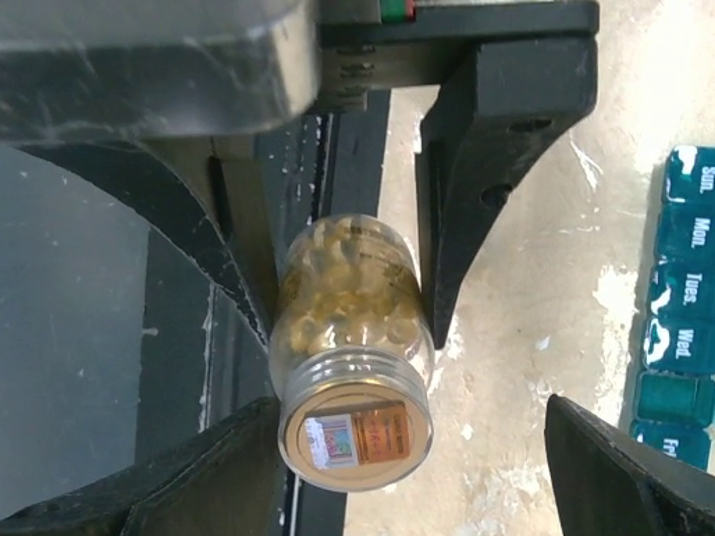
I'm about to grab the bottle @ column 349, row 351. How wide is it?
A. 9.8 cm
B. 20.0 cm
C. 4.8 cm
C
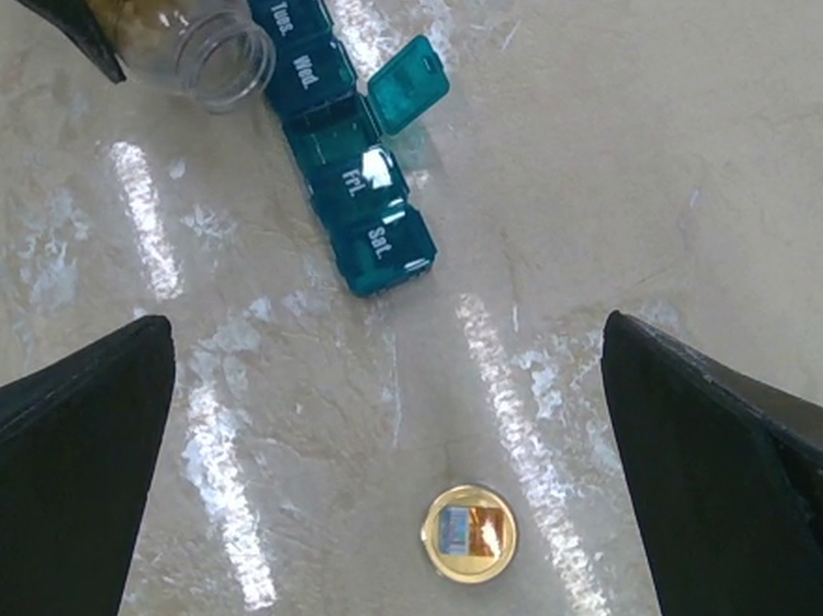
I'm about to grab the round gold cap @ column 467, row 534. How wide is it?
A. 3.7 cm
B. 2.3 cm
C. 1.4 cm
A
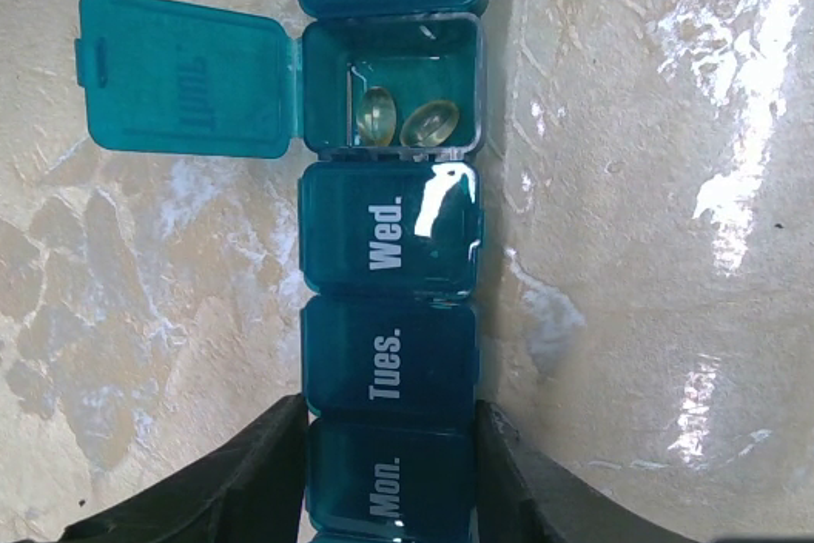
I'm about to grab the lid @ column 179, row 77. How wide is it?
2.7 cm
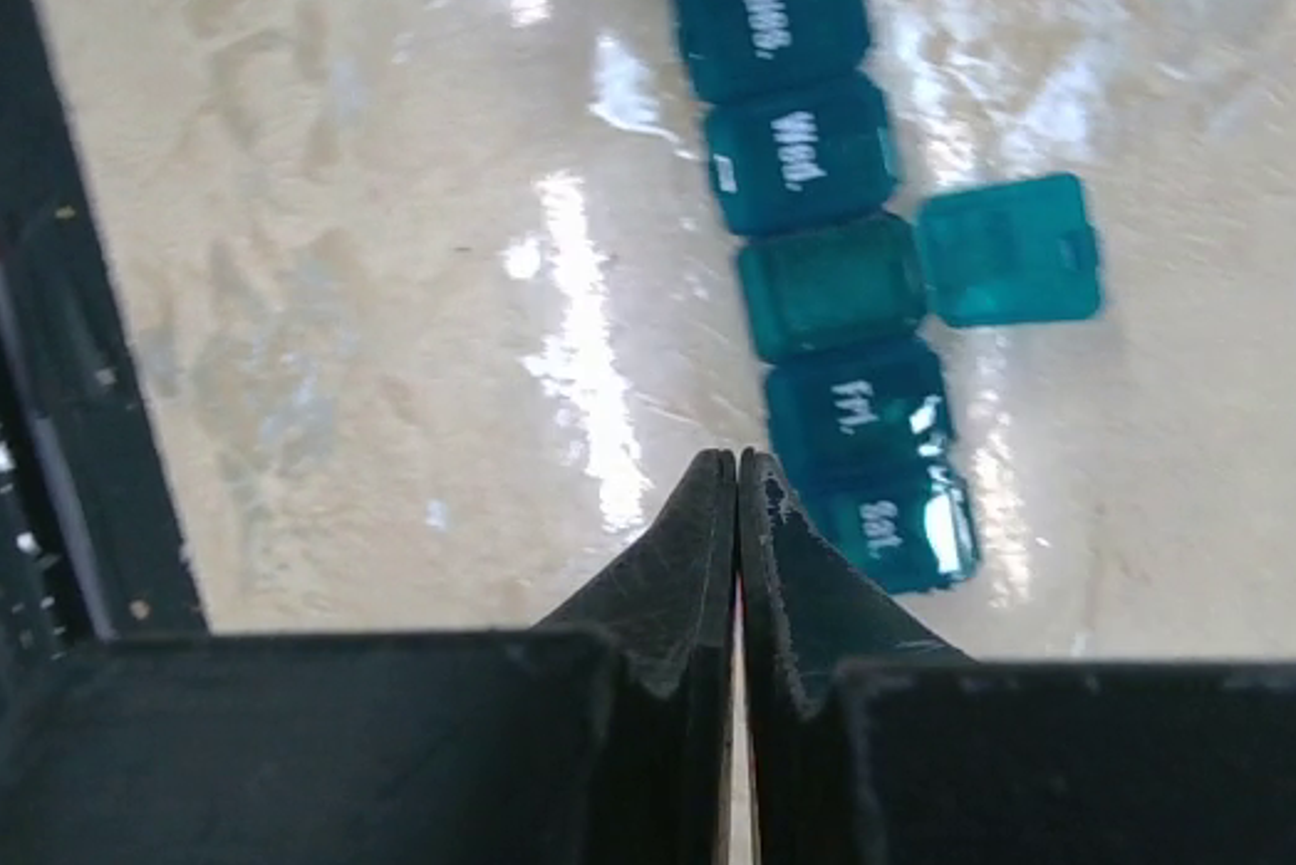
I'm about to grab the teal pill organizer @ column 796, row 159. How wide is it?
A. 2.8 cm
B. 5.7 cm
A
